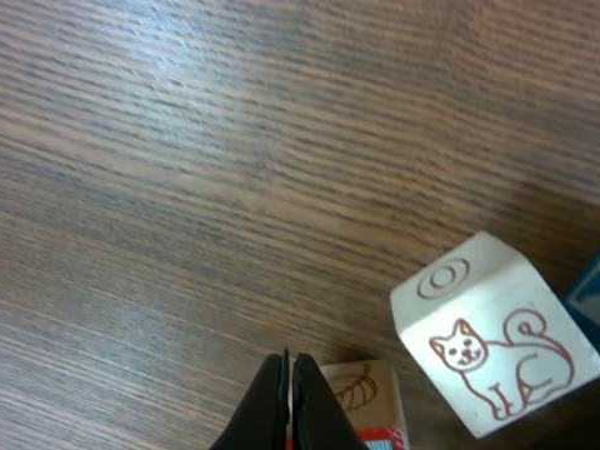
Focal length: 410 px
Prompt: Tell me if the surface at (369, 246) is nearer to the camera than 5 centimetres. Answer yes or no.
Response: no

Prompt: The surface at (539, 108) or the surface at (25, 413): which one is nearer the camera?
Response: The surface at (539, 108) is the nearer one.

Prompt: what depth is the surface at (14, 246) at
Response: The surface at (14, 246) sits about 13.1 centimetres away.

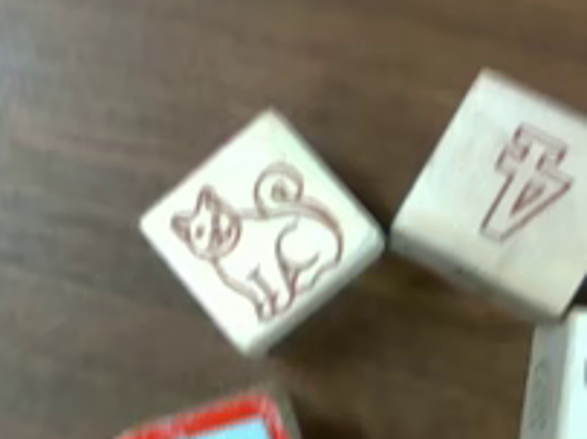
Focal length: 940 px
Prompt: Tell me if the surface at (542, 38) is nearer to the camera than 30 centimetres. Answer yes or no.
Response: yes

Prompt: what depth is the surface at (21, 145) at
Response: The surface at (21, 145) sits about 19.3 centimetres away.

